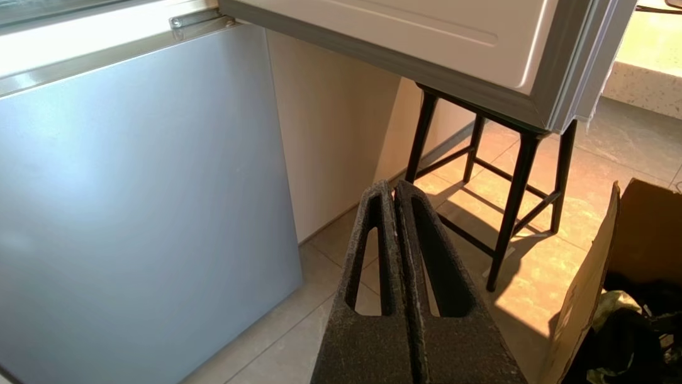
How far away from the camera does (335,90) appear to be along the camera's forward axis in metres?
1.032

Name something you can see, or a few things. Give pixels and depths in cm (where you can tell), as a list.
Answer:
- tiled floor [282, 355]: 105.6 cm
- cardboard box [646, 243]: 96.5 cm
- black stool [518, 187]

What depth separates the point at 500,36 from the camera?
1.194 feet

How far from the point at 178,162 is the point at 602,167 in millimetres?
1585

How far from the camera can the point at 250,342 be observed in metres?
1.087

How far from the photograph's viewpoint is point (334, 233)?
1.349 meters

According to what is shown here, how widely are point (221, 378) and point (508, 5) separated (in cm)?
102.5

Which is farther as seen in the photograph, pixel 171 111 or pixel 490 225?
pixel 490 225

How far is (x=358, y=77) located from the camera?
1.077 metres

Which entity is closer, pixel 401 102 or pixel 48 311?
pixel 48 311

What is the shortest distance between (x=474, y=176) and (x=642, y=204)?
2.231ft

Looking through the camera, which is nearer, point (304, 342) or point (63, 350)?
point (63, 350)

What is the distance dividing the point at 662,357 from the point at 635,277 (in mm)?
236

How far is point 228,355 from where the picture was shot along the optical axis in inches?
41.72

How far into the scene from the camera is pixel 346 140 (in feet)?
3.815

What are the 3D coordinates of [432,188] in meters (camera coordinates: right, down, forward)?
(0.347, -0.014, 1.524)

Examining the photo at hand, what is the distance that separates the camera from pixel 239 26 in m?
0.701

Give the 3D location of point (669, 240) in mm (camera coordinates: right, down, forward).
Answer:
(789, 115, 925)
